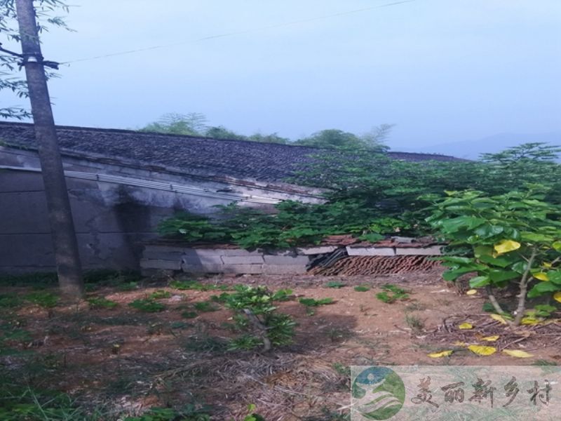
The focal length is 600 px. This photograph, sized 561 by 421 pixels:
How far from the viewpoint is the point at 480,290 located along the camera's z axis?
616 cm

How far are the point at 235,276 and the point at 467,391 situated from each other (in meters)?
4.94

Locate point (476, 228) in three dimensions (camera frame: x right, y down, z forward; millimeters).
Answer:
(1638, 149, 5012)

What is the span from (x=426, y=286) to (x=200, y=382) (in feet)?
11.8

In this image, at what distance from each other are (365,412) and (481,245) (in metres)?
2.22

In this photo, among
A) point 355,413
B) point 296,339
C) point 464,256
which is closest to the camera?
point 355,413

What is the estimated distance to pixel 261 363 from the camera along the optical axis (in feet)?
13.5

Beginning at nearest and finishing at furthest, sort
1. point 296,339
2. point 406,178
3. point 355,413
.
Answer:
point 355,413 → point 296,339 → point 406,178

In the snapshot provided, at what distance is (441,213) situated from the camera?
5.75 m

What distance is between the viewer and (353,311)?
585cm

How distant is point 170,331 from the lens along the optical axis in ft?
17.4

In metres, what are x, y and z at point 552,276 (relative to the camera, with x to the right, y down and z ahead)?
(2.14, 0.51, 4.70)

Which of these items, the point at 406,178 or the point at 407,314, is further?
the point at 406,178

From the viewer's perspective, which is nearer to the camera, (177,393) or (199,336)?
(177,393)

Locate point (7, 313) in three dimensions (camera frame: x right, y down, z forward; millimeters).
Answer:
(-2876, 1082, 6312)

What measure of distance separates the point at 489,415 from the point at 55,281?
7.02 metres

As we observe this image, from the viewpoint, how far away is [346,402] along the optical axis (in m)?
3.59

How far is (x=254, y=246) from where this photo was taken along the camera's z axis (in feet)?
26.8

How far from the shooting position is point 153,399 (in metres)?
3.69

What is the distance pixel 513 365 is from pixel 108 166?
22.8 ft

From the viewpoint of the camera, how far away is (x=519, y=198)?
590cm

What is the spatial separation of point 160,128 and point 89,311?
19984 millimetres

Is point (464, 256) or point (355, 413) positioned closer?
point (355, 413)
